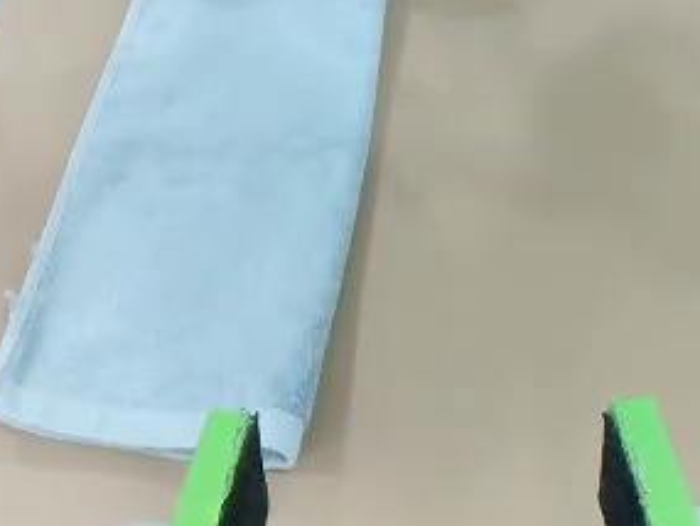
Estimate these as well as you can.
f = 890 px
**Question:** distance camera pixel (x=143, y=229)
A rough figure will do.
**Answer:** Estimated at 48 centimetres.

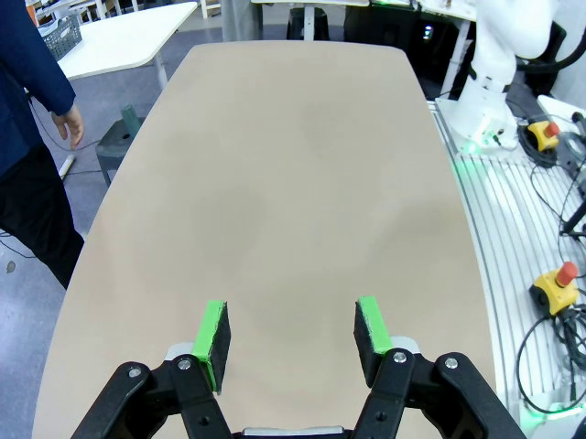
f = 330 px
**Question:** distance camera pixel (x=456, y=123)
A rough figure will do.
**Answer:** Estimated at 78 centimetres.

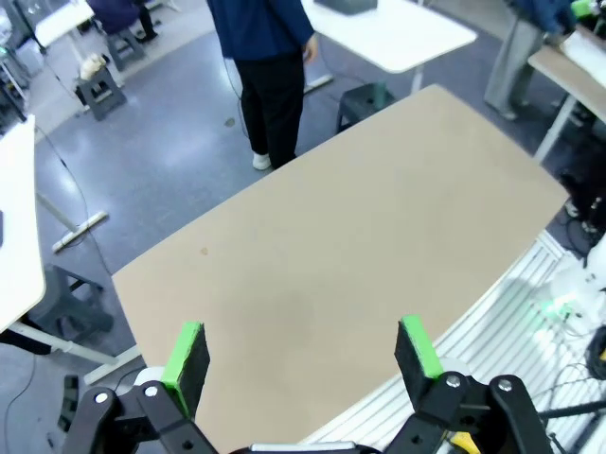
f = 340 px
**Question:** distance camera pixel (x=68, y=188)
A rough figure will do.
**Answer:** Estimated at 227 centimetres.

